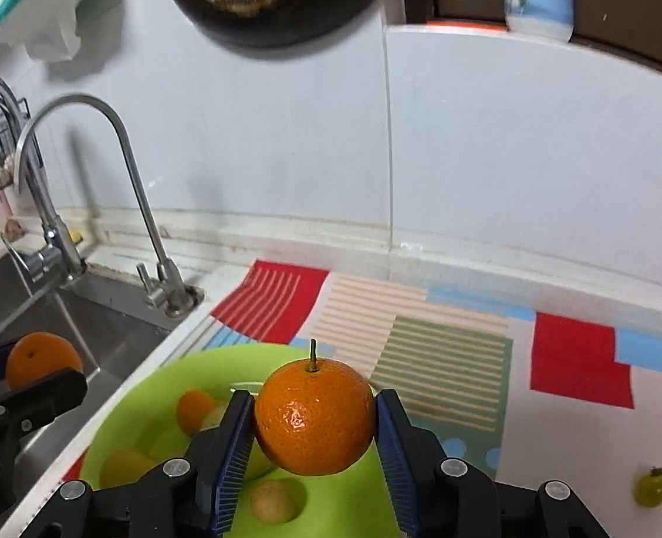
Q1. Is it the case that the patterned mat at [572, 361] lies farther from the camera than the stemmed orange at [314, 416]? (Y/N)
A1. Y

Q2. Is it the case that pixel [73, 192] lies farther from the camera than pixel [409, 508]? (Y/N)
A2. Y

Q3. Is it the case that pixel [33, 372] lies farther from the camera than pixel [144, 419]? (Y/N)
A3. N

Q4. Is it the case that pixel [469, 368] lies farther from the camera than pixel [480, 433]? (Y/N)
A4. Y

Q5. Pixel [497, 101] — depth?
A5. 23.8 cm

